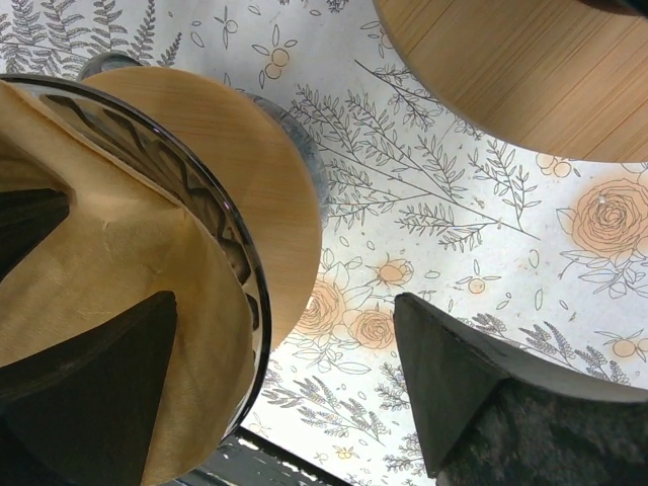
Seen from the camera, the filter at (105, 263) lies at a depth of fourteen centimetres.
The range from the camera to pixel (434, 398) is eleven centimetres.
The distance between the camera and pixel (72, 171) comes out to eleven centimetres.
Straight-line distance, the filter at (105, 263) to pixel (72, 171): three centimetres.
The distance between the camera and pixel (517, 434) comes out to seven centimetres.
Of pixel (433, 448) and pixel (404, 405), nearest the camera position is pixel (433, 448).
